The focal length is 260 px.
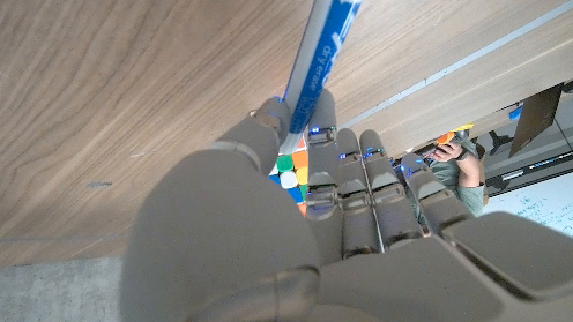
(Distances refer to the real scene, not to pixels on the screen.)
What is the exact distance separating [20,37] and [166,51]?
0.319ft

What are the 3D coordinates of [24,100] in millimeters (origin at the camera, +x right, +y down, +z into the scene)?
(-245, -50, 252)

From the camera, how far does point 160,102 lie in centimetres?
30.2

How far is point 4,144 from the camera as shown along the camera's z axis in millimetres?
296

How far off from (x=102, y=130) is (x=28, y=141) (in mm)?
74

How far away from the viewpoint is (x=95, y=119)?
0.982 ft

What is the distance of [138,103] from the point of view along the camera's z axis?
295 mm

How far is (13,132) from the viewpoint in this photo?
11.12 inches

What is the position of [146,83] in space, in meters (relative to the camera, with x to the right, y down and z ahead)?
(-0.142, -0.071, 0.272)

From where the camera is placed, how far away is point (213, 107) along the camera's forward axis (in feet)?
1.090

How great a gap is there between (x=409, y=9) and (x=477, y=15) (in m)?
0.111

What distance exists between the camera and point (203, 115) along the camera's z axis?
1.115ft

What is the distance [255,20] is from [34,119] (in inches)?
9.74

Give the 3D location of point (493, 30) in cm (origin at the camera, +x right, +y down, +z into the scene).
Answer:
(28.2, -16.1, 36.1)

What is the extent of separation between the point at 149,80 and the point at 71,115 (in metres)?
0.099

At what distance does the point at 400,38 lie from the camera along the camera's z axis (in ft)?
1.058

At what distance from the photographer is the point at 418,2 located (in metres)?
0.281

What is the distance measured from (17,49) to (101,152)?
17.5 cm
